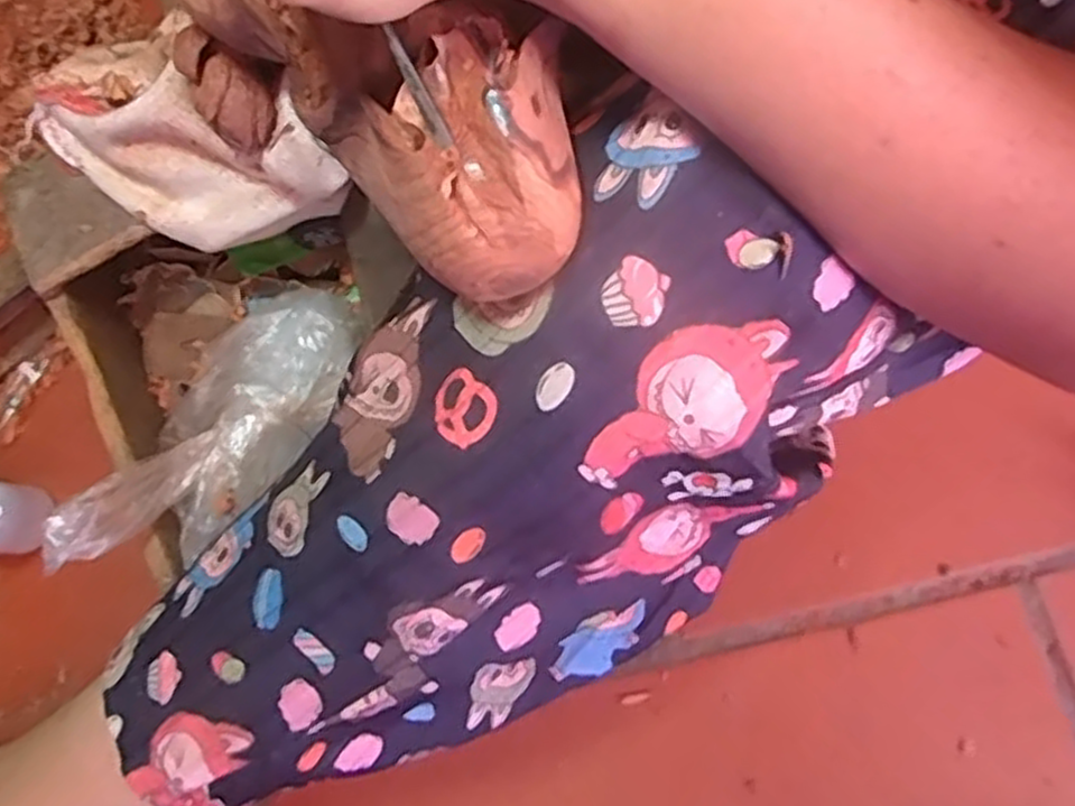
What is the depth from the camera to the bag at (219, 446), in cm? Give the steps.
Edge pixels: (317, 288), (53, 571)
Actual size across the line of sight ≈ 16.7 cm
Size in pixels = √((317 − 53)² + (571 − 288)²) = 387 px
Focal length ≈ 840 px
Depth = focal length × actual size / size in pixels = 840 × 16.7 / 387 = 36.2 cm
